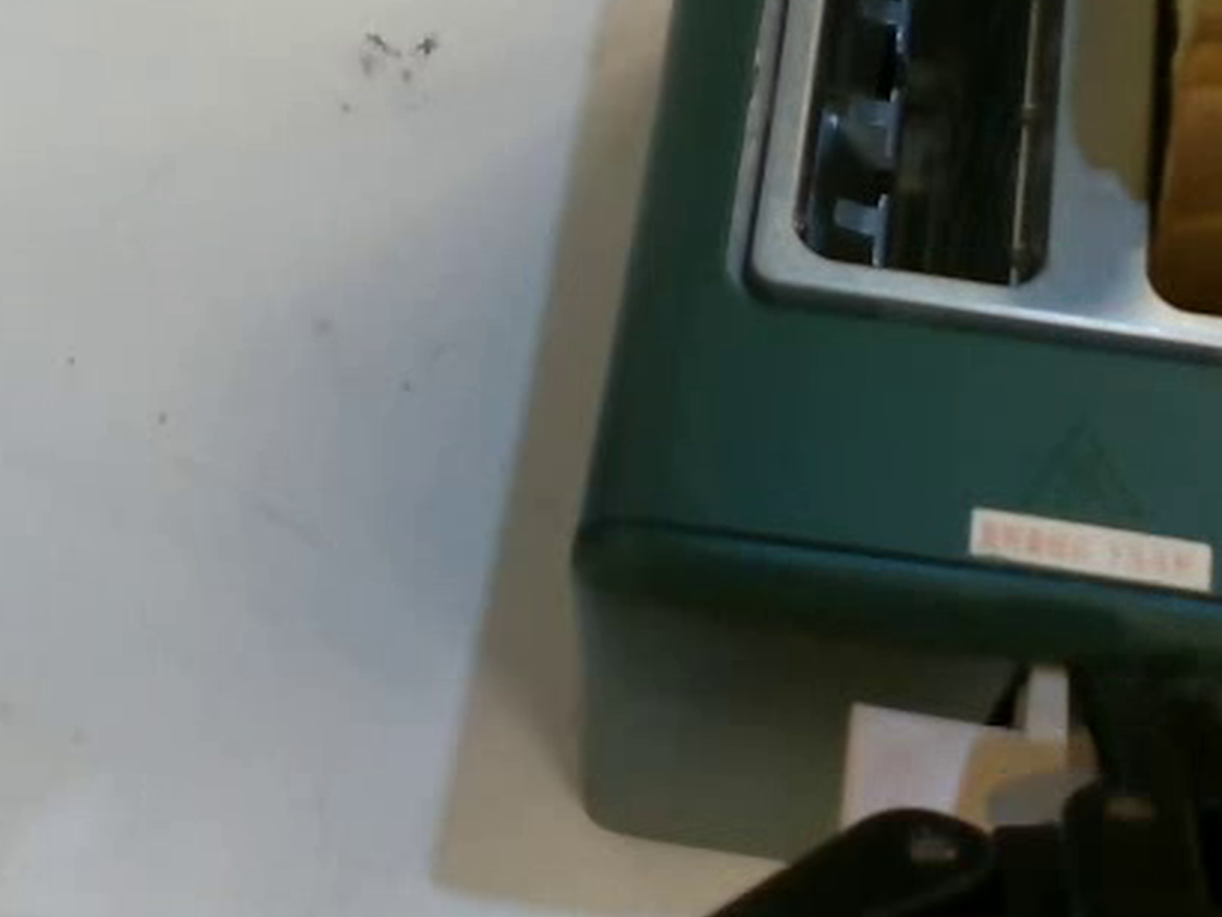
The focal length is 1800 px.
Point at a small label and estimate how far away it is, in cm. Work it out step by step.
Pixel: (1124, 557)
Opposite edges: (972, 533), (1211, 569)
Span in the image = √((1211 − 972)² + (569 − 533)²) = 242 px
Actual span ≈ 3.0 cm
Depth = focal length × actual span ÷ span in the image = 1800 × 3.0 ÷ 242 = 22.3 cm
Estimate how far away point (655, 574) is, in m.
0.218
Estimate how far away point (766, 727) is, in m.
0.264
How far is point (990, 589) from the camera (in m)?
0.217
